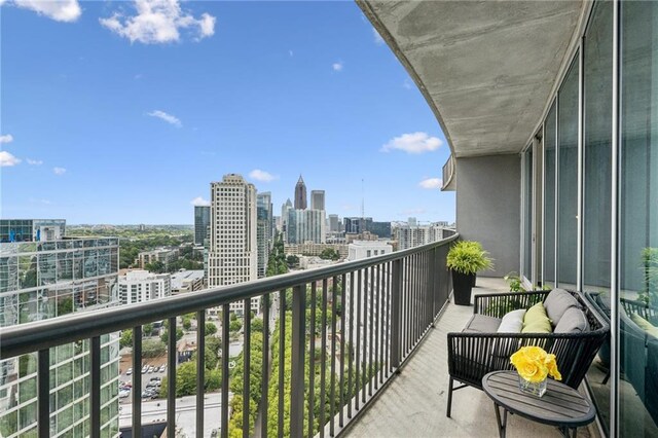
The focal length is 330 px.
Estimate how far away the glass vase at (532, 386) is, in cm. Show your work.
Endpoints: (518, 384), (546, 388)
Real size ≈ 13.5 cm
Apparent size = √((546 - 518)² + (388 - 384)²) = 28 px
Depth = focal length · real size / apparent size = 330 · 13.5 / 28 = 159.1 cm
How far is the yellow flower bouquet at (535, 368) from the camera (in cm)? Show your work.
Endpoints: (521, 347), (541, 397)
Real size ≈ 25.5 cm
Apparent size = √((541 - 521)² + (397 - 347)²) = 54 px
Depth = focal length · real size / apparent size = 330 · 25.5 / 54 = 155.8 cm
